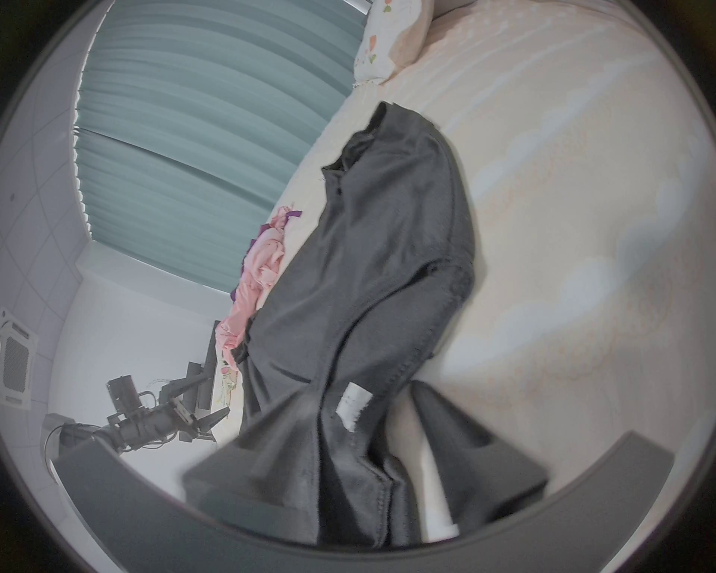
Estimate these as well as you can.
Query: Is the spot at 417,215 or the spot at 348,123 the nearer one?
Result: spot at 417,215
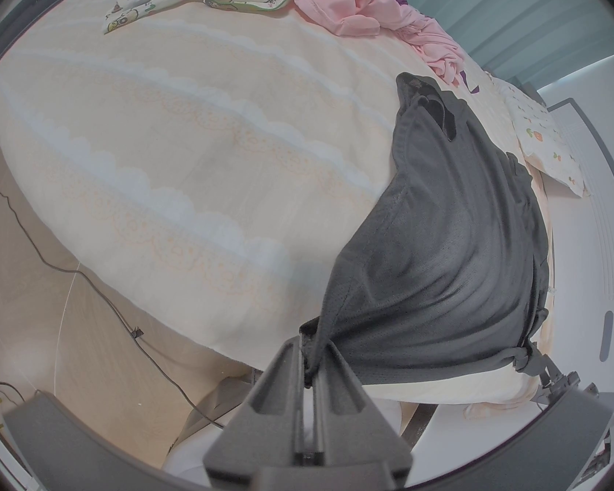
Query: Is the spot at 328,367 or the spot at 289,108 the nearer one?
Result: spot at 328,367
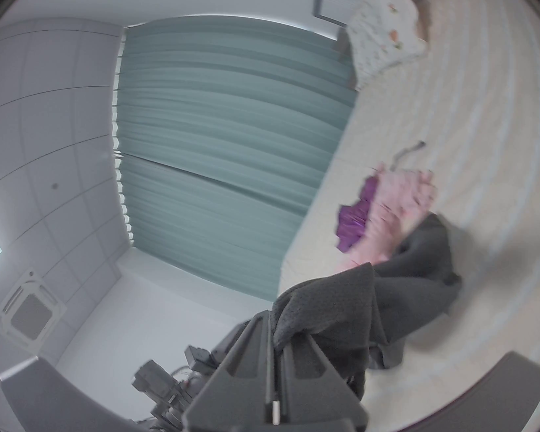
Query: Is the spot at 305,131 or the spot at 264,258 the nearer one?
Result: spot at 305,131
